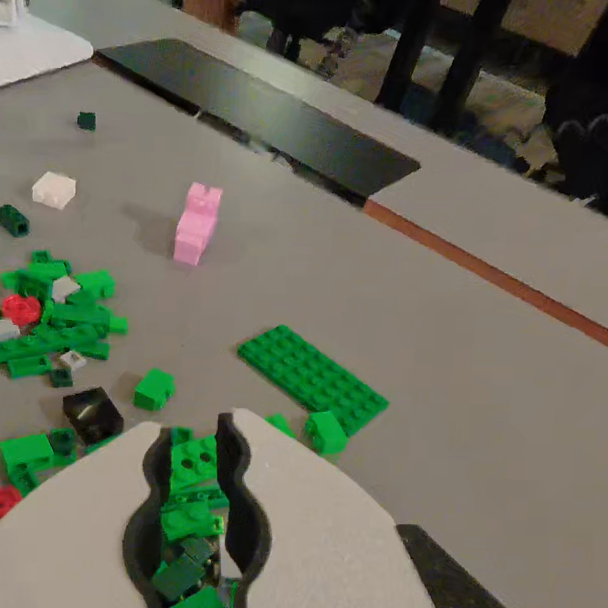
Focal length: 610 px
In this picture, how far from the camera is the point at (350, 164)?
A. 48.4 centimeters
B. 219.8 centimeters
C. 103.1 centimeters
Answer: A
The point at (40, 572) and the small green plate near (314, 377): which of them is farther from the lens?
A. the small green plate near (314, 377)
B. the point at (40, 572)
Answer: A
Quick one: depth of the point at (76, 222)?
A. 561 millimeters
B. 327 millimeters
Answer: B
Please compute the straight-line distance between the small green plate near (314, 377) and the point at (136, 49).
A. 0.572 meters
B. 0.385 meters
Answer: B
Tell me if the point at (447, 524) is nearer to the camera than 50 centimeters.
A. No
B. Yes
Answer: B
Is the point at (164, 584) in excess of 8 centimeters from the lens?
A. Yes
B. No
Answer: A
